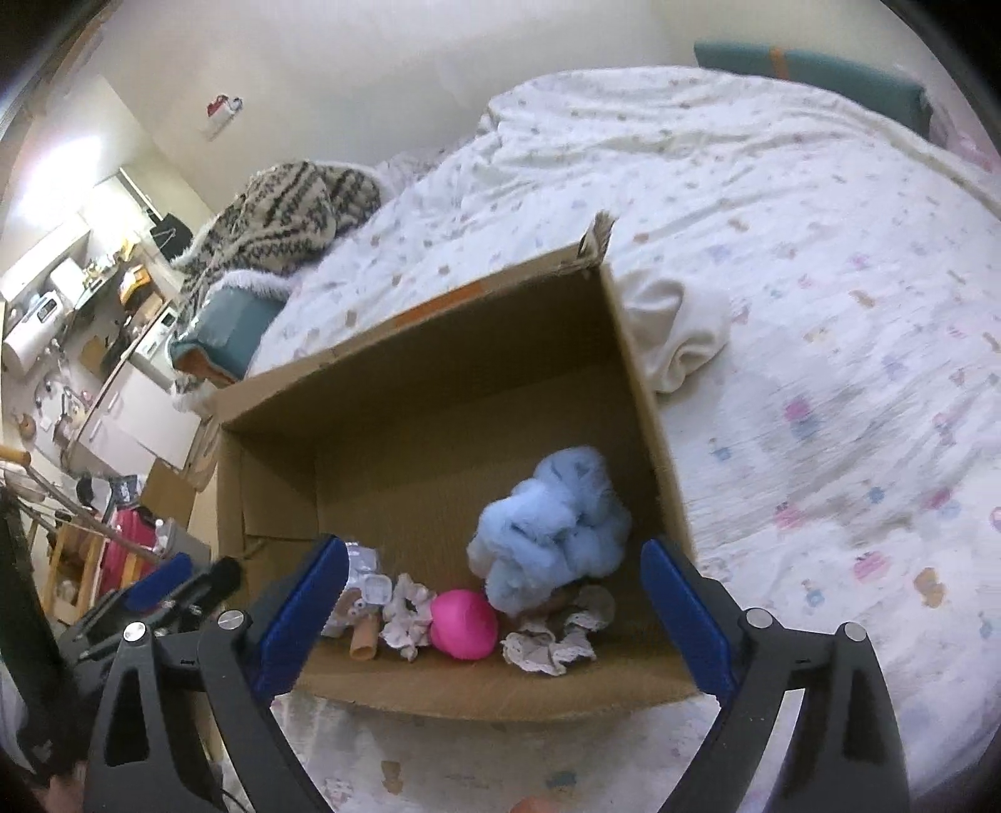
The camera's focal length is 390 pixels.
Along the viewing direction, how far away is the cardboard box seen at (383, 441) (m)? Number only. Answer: 0.299
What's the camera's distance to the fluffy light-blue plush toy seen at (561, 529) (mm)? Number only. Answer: 166
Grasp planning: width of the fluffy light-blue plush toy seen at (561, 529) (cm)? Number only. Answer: 8.7
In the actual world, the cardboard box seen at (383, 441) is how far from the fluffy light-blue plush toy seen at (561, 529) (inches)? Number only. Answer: 7.2
